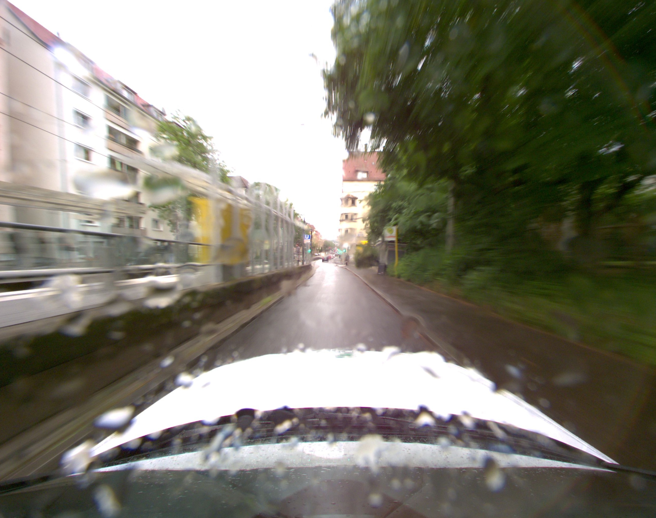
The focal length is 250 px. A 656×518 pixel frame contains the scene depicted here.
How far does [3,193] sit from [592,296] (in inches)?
686

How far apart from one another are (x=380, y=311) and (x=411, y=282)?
6.95m

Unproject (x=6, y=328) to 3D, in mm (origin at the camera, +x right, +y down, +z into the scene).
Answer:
(-2571, 550, 1935)

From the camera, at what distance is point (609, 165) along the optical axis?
404cm

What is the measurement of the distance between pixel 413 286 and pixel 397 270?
395cm

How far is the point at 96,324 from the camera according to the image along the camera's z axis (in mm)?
2579

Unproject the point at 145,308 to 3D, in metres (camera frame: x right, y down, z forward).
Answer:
(-2.42, 0.65, 3.17)

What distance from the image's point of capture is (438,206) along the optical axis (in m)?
16.0

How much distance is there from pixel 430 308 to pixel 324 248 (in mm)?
47322

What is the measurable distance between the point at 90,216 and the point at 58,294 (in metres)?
13.4

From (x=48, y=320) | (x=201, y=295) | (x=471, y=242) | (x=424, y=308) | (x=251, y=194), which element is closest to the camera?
(x=48, y=320)

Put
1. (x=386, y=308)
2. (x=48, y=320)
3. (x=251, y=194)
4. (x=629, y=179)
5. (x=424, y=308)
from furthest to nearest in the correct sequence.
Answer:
(x=629, y=179), (x=251, y=194), (x=386, y=308), (x=424, y=308), (x=48, y=320)

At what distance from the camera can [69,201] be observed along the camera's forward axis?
11404 millimetres

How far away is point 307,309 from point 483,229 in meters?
5.76

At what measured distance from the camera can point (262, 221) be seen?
8.98 meters

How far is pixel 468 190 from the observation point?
8793 mm

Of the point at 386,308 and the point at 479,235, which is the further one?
the point at 479,235

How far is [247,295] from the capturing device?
23.5 feet

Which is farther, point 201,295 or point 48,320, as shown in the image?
point 201,295

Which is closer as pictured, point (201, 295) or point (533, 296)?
point (201, 295)

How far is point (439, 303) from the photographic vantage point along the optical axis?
7.26 meters

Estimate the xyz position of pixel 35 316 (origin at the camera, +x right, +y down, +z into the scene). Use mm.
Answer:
(-2816, 555, 2328)

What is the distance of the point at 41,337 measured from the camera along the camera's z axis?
2.08 m
